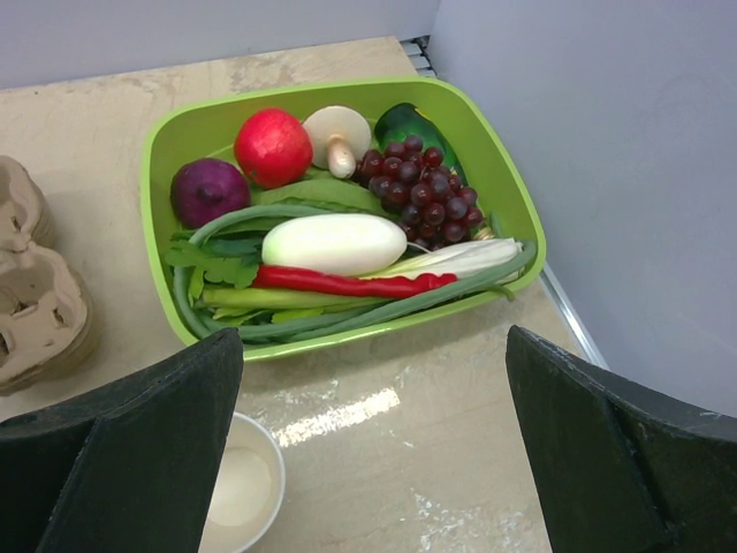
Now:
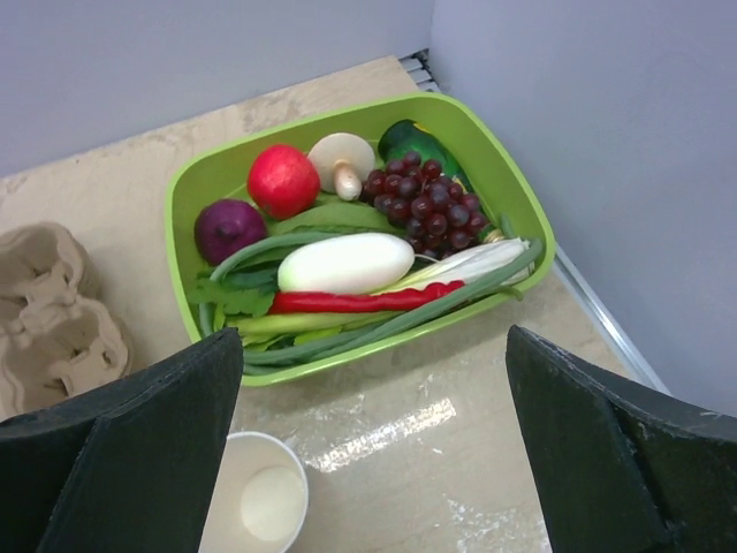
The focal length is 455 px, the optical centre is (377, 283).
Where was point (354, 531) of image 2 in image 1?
[317, 521]
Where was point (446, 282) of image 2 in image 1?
[438, 274]
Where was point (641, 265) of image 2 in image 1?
[621, 280]
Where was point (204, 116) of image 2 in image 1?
[188, 67]
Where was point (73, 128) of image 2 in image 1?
[34, 54]
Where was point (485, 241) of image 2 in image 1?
[476, 237]
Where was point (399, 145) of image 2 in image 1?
[397, 128]
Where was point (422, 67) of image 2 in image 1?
[421, 53]
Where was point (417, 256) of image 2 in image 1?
[409, 244]
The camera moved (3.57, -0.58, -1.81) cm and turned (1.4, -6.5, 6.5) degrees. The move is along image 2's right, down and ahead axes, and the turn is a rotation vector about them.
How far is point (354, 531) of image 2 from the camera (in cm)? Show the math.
In image 1: (317, 521)
Lens distortion: small
Corrected for the turn = (317, 521) rotated by (-1.4, 6.5, -6.5) degrees = (397, 536)
Shift in x = 397 - 354 = 43 px
Pixels from centre = 397 - 377 = 20 px
Depth = (focal length × move right - pixels from centre × move ahead) / shift = (455 × 3.57 - 20 × (-1.81)) / 43 = (1624.35 - (-36.2)) / 43 = 1660.55 / 43 = 38.6 cm
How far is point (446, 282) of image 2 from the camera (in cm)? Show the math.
In image 1: (438, 274)
Lens distortion: small
Corrected for the turn = (438, 274) rotated by (-1.4, 6.5, -6.5) degrees = (491, 275)
Shift in x = 491 - 446 = 45 px
Pixels from centre = 491 - 377 = 114 px
Depth = (focal length × move right - pixels from centre × move ahead) / shift = (455 × 3.57 - 114 × (-1.81)) / 45 = (1624.35 - (-206.34)) / 45 = 1830.69 / 45 = 40.7 cm
